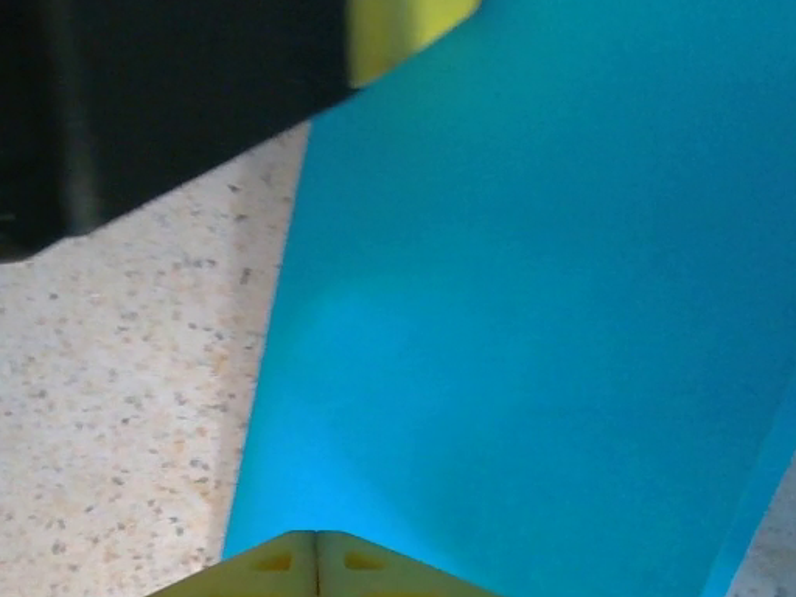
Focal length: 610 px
the paper seen at (526, 314) approach-axis distance ahead of gripper (inches): 1.1
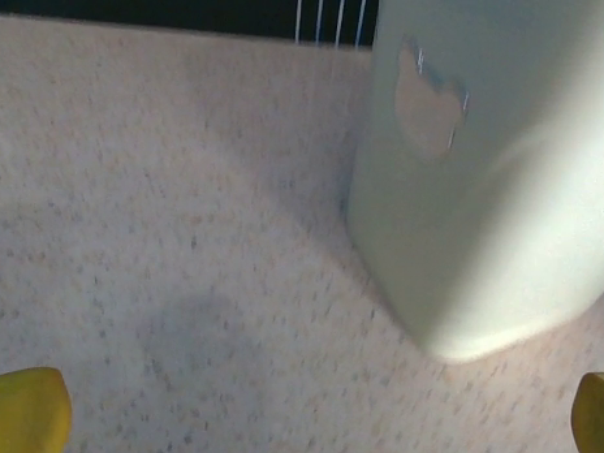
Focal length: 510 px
the utensil holder seen at (534, 137) approach-axis distance ahead of gripper (inches): 3.6
